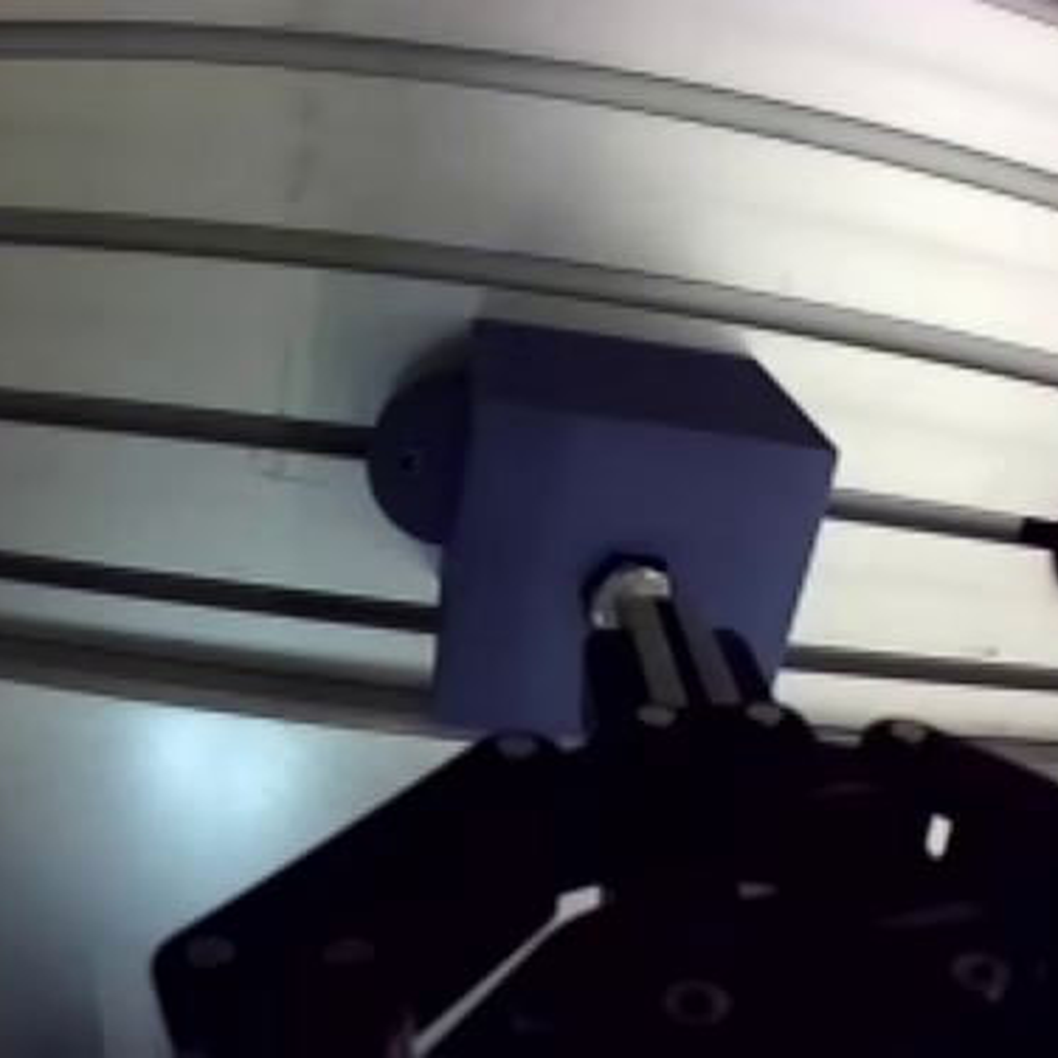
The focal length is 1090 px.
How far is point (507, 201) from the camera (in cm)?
25.5
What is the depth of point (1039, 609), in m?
0.304
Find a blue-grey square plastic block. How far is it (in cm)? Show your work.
Position in the image: (651, 454)
Endpoints: (456, 521), (804, 568)
Span in the image = sqrt((804 - 456)**2 + (568 - 521)**2) = 351 px
Real span ~ 7.4 cm
Depth = focal length * real span / span in the image = 1090 * 7.4 / 351 = 23.0 cm
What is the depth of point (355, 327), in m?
0.269
